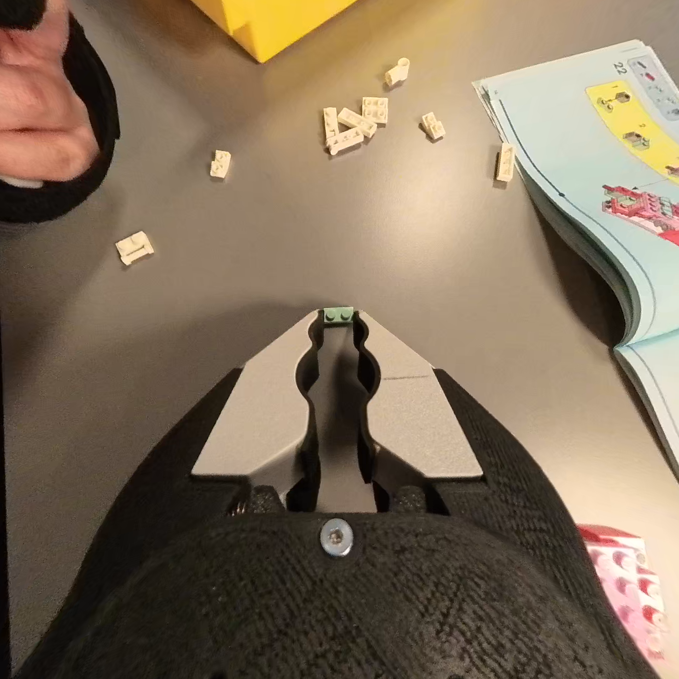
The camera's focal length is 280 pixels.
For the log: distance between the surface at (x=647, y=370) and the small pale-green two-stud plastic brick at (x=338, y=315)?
approximately 16.0 cm

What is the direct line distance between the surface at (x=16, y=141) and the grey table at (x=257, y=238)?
approximately 9.7 cm

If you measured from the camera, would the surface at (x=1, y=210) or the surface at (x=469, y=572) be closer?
the surface at (x=469, y=572)

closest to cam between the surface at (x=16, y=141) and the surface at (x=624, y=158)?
the surface at (x=16, y=141)

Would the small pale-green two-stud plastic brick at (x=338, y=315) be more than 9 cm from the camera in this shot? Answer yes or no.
yes

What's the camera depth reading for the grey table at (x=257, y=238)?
approximately 16.5 cm

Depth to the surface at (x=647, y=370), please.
approximately 14.5 cm

